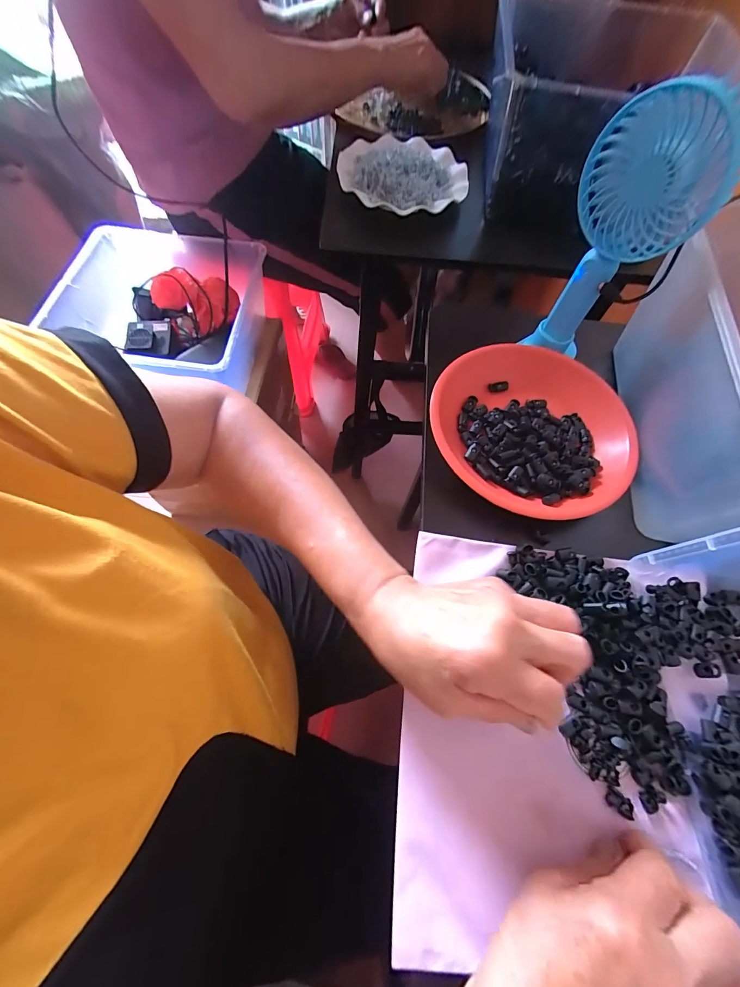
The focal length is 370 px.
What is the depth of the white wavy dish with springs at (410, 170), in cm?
54.0
